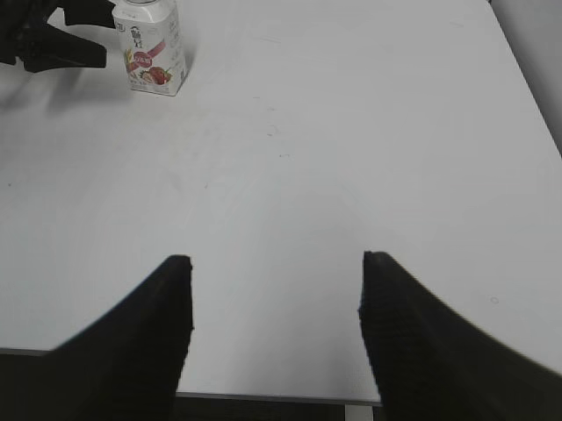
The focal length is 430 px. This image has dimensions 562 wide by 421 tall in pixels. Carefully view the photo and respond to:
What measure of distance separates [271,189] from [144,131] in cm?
15.9

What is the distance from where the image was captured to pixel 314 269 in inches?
15.07

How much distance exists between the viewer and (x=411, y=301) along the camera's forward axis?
91 mm

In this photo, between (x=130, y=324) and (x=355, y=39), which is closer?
(x=130, y=324)

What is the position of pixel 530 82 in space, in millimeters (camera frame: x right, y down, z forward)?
(336, -152, 590)

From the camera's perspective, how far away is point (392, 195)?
0.438m

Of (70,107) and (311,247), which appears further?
(70,107)

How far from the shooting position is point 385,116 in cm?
50.6

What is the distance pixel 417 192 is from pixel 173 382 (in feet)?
1.242

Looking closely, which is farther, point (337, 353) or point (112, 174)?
point (112, 174)

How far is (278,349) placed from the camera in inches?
13.39

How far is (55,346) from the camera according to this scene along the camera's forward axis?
0.332 m

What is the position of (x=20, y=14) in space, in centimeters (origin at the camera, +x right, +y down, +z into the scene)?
(-21.9, -15.0, 36.2)

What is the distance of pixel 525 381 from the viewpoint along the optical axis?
64 mm

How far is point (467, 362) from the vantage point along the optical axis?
0.230ft

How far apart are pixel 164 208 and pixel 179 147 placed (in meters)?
0.079

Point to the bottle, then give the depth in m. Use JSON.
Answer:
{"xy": [155, 48], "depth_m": 0.447}

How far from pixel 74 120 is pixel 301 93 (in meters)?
0.259
